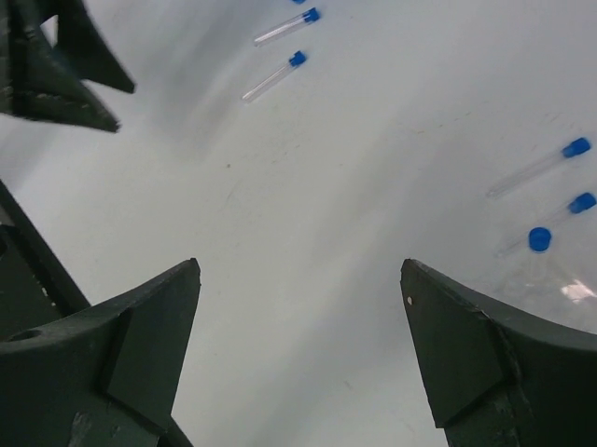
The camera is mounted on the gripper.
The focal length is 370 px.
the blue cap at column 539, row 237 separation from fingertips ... 17.5 cm
